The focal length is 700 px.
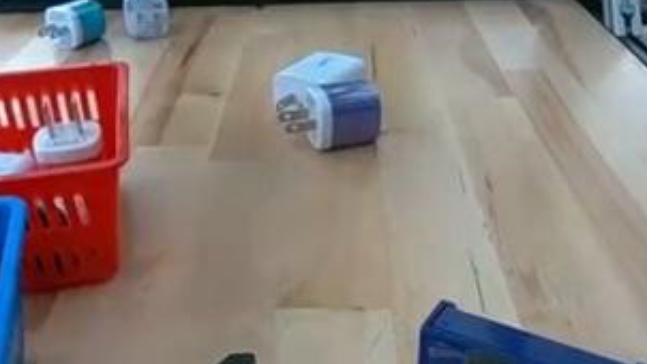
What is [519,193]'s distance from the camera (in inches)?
13.17

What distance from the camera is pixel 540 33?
55.0cm

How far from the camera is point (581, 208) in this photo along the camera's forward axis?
12.65 inches

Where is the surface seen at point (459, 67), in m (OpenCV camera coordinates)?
(0.092, -0.077, 0.488)

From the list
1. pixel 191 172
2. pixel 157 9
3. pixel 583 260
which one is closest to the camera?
pixel 583 260

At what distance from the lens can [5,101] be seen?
330mm

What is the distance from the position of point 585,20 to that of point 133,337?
46.7 centimetres

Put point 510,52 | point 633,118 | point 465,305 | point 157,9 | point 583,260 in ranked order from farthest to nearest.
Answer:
point 157,9 > point 510,52 > point 633,118 > point 583,260 > point 465,305

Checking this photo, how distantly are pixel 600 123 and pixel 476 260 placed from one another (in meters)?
0.164

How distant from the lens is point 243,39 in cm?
55.3

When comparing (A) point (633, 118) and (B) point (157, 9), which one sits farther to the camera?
(B) point (157, 9)

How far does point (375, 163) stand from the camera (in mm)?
365

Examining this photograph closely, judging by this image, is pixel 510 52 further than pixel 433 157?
Yes

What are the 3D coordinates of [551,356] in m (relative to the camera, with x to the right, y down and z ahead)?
(0.063, 0.048, 0.189)

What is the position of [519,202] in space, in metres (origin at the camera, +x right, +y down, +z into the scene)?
(0.091, 0.010, 0.328)

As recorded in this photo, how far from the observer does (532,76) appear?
472 mm

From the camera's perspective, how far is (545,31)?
1.821 feet

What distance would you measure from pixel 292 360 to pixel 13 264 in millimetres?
97

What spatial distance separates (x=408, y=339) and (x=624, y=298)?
0.285ft

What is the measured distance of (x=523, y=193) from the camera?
334 millimetres

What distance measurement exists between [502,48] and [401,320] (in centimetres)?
32.2

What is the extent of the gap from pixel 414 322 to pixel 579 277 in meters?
0.073
